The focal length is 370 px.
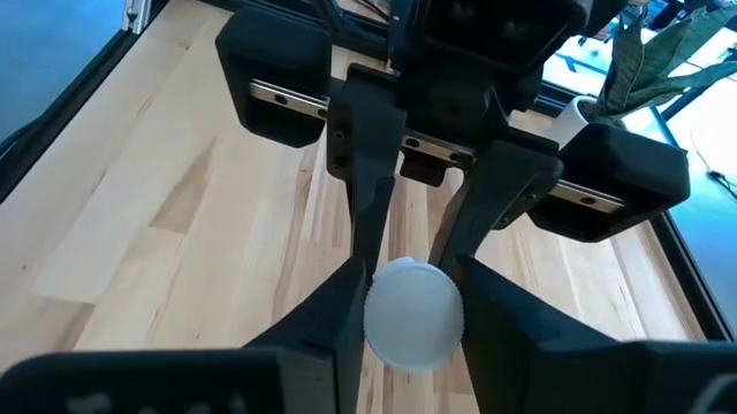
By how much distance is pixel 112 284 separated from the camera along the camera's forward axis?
0.28 metres

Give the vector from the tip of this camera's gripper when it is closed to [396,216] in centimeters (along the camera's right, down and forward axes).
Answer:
(1.2, -0.9, 29.2)

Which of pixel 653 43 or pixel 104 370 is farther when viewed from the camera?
pixel 653 43

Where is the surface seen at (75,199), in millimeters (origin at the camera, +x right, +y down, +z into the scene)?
(-245, -7, 302)

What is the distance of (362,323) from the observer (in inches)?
3.50

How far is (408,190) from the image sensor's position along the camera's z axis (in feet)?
1.41

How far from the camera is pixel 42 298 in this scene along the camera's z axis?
25.6cm

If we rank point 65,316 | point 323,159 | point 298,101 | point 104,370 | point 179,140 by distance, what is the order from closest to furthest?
point 104,370
point 298,101
point 65,316
point 179,140
point 323,159

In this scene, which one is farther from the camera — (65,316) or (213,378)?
(65,316)

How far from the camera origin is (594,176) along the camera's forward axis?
15.5cm

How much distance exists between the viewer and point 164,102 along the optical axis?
386mm

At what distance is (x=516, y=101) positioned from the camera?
0.16 meters

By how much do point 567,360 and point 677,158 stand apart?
0.487 ft

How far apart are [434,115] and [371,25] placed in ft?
1.59

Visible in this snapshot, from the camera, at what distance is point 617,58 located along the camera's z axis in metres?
0.46

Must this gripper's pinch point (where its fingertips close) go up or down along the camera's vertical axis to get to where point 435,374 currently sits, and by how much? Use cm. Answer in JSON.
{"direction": "down", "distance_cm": 12.3}

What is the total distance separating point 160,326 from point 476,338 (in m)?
0.27

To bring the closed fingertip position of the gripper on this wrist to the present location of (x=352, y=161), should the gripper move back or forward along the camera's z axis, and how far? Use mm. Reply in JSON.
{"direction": "forward", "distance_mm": 30}

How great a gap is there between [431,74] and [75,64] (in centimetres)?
40.9

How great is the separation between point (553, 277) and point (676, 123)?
11.222 feet

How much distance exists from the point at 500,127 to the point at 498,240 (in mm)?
297

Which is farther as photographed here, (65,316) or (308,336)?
(65,316)

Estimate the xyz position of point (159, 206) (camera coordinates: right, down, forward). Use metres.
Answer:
(-0.188, -0.001, 0.322)

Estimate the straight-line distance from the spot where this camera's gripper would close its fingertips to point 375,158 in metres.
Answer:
0.05

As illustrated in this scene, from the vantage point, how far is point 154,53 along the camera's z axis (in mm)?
422

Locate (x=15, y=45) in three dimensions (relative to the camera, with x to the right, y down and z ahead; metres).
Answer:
(-0.356, -0.161, 0.367)

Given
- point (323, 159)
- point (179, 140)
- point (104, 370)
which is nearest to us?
point (104, 370)
